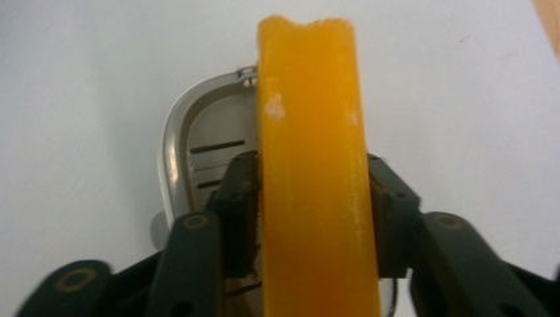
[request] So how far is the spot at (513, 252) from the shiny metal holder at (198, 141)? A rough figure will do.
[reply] 0.19 m
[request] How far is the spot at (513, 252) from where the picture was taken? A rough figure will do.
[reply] 0.17 m
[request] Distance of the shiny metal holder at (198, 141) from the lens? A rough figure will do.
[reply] 0.13 m
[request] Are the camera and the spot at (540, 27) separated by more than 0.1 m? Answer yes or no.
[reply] yes
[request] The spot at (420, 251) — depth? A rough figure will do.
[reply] 0.07 m
